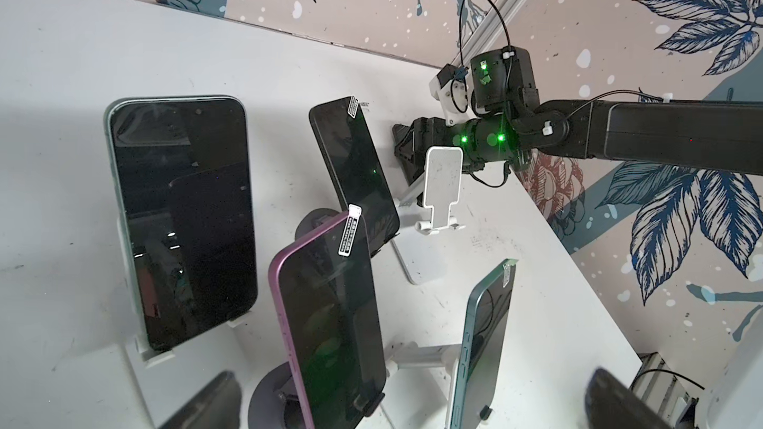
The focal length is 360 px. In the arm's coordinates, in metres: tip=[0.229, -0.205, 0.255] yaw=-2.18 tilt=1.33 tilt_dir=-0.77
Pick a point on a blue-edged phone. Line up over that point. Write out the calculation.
Blue-edged phone: at (482, 339)
Where the gripper would land: below the image
Gap right in the image ≈ 0.142 m
Gap up in the image ≈ 0.089 m
Image right, in the arm's axes = (cos(yaw), sin(yaw)) = (cos(-2.18), sin(-2.18)) = (-0.572, -0.820)
Image up, in the arm's axes = (-sin(yaw), cos(yaw)) = (0.820, -0.572)
Move = gap right * image right + gap up * image up = 0.142 * (-0.572, -0.820) + 0.089 * (0.820, -0.572) = (-0.008, -0.167) m
New position = tip + move = (0.229, -0.205) + (-0.008, -0.167) = (0.221, -0.372) m
Length of the move = sqrt((-0.008)^2 + (-0.167)^2) = 0.167 m
Lined up before the move (within 0.02 m)? 0.167 >= 0.02, so no
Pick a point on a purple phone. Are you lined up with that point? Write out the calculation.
Purple phone: at (332, 344)
Where the gripper would land: below the image
Gap right in the image ≈ 0.025 m
Gap up in the image ≈ 0.064 m
Image right, in the arm's axes = (cos(yaw), sin(yaw)) = (cos(-2.18), sin(-2.18)) = (-0.572, -0.820)
Image up, in the arm's axes = (-sin(yaw), cos(yaw)) = (0.820, -0.572)
Move = gap right * image right + gap up * image up = 0.025 * (-0.572, -0.820) + 0.064 * (0.820, -0.572) = (0.038, -0.057) m
New position = tip + move = (0.229, -0.205) + (0.038, -0.057) = (0.267, -0.262) m
Length of the move = sqrt(0.038^2 + (-0.057)^2) = 0.069 m
Lined up (within 0.02 m)? 0.069 >= 0.02, so no
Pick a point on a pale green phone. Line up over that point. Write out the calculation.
Pale green phone: at (181, 224)
Where the gripper would land: below the image
Gap right in the image ≈ -0.079 m
Gap up in the image ≈ 0.107 m
Image right, in the arm's axes = (cos(yaw), sin(yaw)) = (cos(-2.18), sin(-2.18)) = (-0.572, -0.820)
Image up, in the arm's axes = (-sin(yaw), cos(yaw)) = (0.820, -0.572)
Move = gap right * image right + gap up * image up = -0.079 * (-0.572, -0.820) + 0.107 * (0.820, -0.572) = (0.133, 0.004) m
New position = tip + move = (0.229, -0.205) + (0.133, 0.004) = (0.362, -0.201) m
Length of the move = sqrt(0.133^2 + 0.004^2) = 0.133 m
Lined up before the move (within 0.02 m)? 0.133 >= 0.02, so no
